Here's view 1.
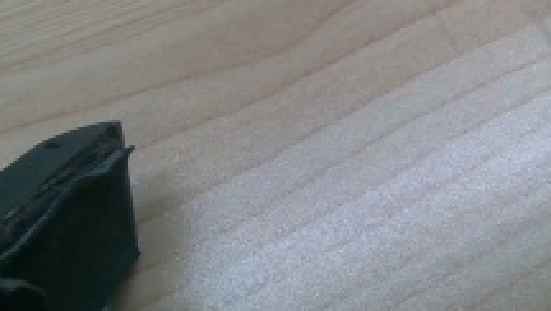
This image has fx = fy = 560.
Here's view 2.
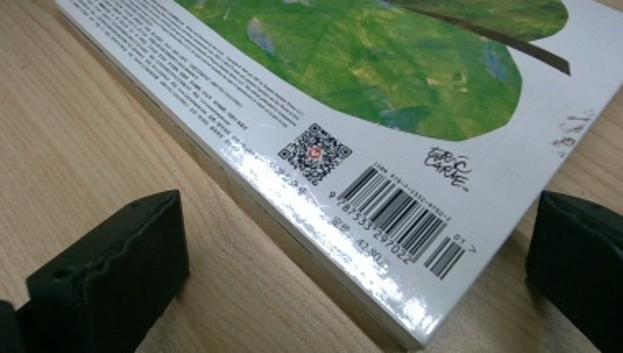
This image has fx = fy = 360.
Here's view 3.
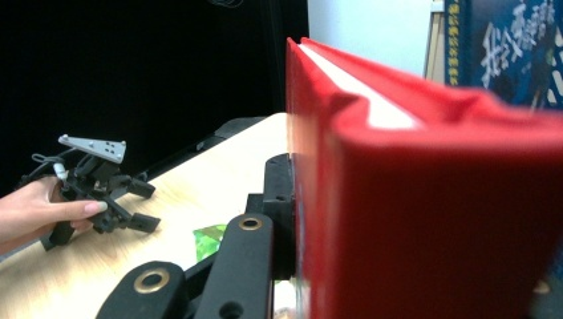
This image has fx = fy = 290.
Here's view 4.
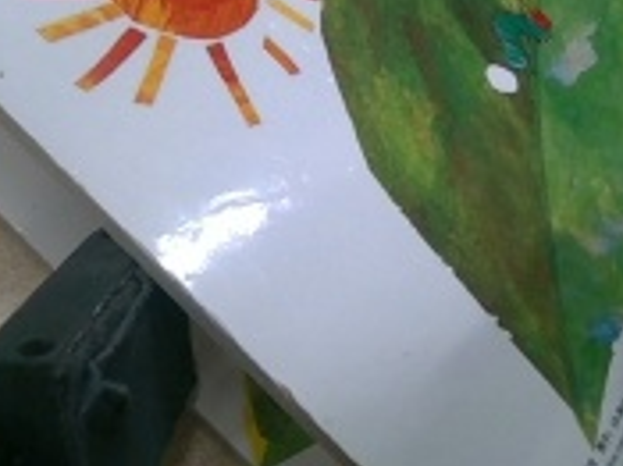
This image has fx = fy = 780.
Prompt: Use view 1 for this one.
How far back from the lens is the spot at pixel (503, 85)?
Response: Approximately 0.105 m.

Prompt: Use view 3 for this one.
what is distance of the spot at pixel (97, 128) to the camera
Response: Approximately 1.277 m.

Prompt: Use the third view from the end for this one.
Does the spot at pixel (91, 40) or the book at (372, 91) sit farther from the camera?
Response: The spot at pixel (91, 40).

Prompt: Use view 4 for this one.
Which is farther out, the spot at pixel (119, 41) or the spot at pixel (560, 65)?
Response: The spot at pixel (560, 65).

